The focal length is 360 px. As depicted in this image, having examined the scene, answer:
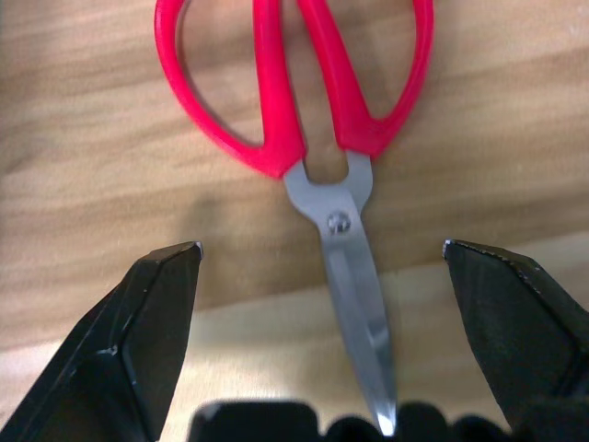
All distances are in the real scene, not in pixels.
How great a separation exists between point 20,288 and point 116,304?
0.075 m

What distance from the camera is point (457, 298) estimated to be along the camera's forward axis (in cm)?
9.3

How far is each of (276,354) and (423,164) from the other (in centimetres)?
7.4

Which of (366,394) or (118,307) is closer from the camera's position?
(118,307)

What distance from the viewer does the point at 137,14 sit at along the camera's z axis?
0.129m

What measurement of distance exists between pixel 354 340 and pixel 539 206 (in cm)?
7.0

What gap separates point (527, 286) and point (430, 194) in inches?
1.83

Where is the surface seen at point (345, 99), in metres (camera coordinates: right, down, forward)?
(0.016, -0.038, 0.112)

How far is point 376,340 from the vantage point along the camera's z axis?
0.326ft

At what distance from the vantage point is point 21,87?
130 mm

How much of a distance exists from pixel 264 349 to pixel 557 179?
10.3 centimetres

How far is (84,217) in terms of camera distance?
11.9 cm

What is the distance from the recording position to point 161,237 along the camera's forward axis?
116mm

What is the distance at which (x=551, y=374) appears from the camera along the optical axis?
6.5cm

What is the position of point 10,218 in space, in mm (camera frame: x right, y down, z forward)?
(-96, -1, 121)

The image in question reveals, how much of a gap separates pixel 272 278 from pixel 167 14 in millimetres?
95

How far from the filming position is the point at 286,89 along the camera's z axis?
116mm

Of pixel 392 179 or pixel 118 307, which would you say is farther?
pixel 392 179

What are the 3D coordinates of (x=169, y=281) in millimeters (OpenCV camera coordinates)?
(-27, 13, 79)

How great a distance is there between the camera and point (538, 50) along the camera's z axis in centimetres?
11.7

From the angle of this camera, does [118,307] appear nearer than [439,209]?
Yes
